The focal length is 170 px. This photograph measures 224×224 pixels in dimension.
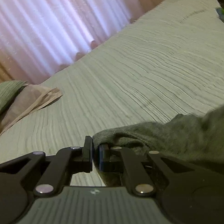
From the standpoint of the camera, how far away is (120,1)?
62.63 inches

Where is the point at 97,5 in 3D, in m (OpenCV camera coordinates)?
(-0.133, -1.119, 1.546)

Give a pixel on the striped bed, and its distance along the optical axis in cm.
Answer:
(143, 67), 79.6 cm

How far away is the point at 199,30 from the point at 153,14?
661 millimetres

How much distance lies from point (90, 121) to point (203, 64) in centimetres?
50.8

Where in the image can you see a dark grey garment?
(200, 133)

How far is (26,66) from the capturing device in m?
1.672

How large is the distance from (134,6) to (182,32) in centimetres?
110.3

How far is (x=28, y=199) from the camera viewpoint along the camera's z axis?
0.052m

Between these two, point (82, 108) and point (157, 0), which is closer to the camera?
point (82, 108)

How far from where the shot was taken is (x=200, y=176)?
2.67 inches

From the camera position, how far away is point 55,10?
4.858ft

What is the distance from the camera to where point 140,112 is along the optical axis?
0.582m

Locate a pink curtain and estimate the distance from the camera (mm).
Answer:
(29,10), 1393 mm

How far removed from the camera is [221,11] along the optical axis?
71.0 centimetres

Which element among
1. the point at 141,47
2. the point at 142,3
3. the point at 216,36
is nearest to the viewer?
the point at 216,36

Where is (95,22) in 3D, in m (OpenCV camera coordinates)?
(-0.155, -0.944, 1.638)

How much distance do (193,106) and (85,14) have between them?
1558mm

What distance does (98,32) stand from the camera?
5.565 ft
